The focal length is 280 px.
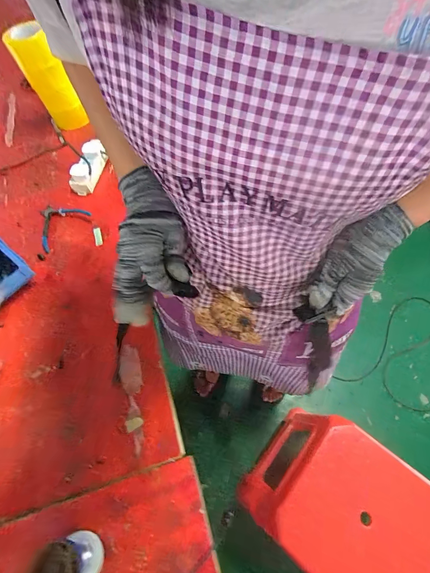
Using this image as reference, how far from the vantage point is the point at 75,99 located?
896mm

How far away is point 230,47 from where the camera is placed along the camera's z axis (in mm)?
165

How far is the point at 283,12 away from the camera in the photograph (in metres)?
0.151

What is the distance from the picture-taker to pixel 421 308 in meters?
1.321

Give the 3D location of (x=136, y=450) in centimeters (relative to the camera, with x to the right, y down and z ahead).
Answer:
(-13.2, 27.9, 48.1)

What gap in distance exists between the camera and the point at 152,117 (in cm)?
20.8

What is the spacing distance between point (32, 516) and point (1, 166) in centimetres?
89.3

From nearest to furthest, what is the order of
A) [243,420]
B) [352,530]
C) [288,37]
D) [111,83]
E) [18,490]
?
[288,37]
[111,83]
[18,490]
[352,530]
[243,420]

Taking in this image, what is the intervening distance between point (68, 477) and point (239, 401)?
81.1 centimetres

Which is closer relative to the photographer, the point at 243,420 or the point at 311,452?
the point at 311,452

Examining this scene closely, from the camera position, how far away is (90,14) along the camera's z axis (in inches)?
7.39

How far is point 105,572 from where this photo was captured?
0.394 metres

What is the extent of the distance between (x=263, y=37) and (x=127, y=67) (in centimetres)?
9.4

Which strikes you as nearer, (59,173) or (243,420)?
(59,173)

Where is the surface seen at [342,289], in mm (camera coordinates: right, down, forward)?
(137, 4, 295)

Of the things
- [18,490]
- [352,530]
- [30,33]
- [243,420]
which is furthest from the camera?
[243,420]

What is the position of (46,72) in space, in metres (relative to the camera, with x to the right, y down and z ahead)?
(-0.457, -0.581, 0.828)

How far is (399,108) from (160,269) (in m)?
0.234

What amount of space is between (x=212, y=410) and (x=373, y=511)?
2.243ft

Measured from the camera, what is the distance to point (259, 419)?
44.84 inches

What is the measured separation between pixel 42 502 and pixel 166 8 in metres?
0.623

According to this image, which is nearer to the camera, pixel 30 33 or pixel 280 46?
pixel 280 46

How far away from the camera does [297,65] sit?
6.25 inches
